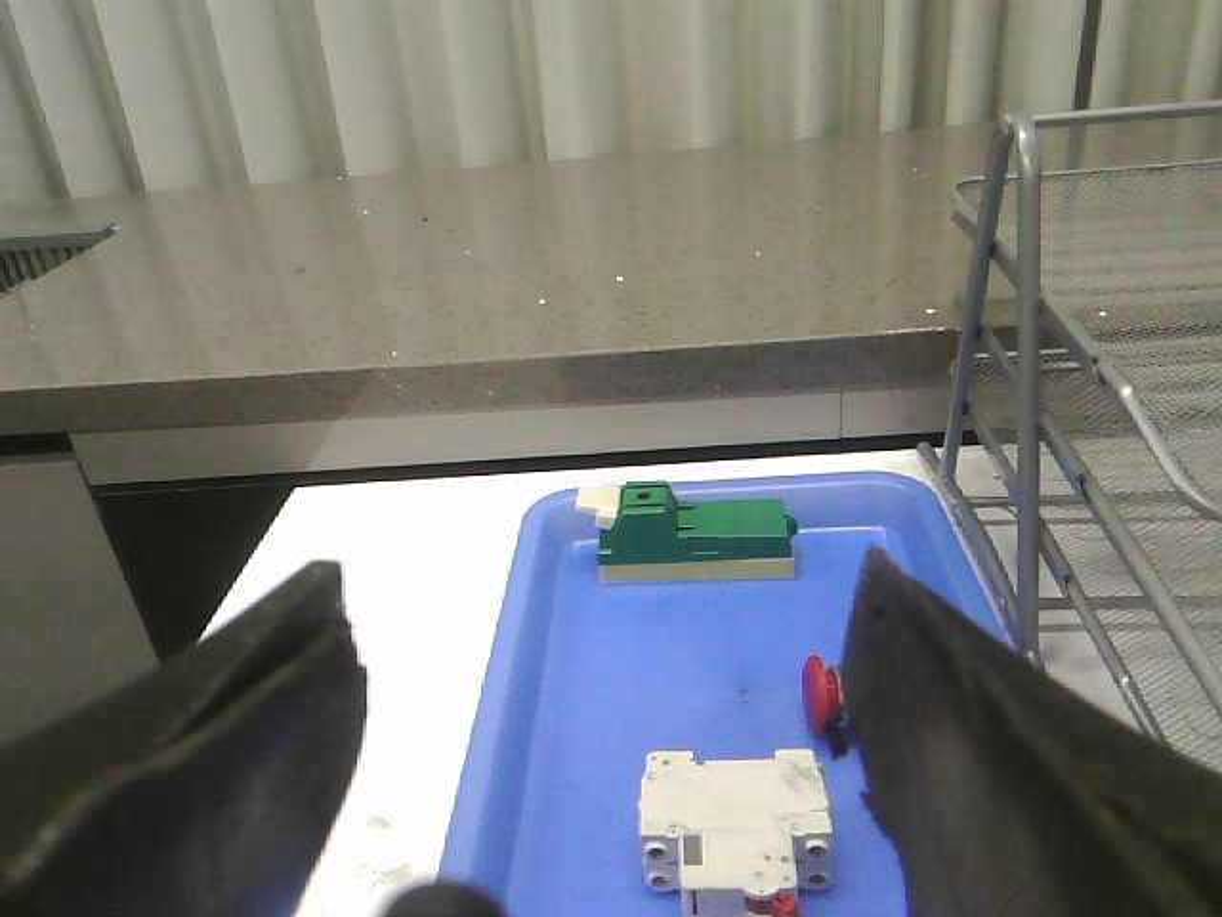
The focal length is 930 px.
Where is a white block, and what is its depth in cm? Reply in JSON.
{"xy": [739, 818], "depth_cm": 37.8}
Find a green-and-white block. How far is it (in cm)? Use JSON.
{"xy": [697, 535], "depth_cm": 56.1}
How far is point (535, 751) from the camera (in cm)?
46.5
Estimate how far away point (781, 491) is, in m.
0.603
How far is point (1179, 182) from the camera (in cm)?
60.6
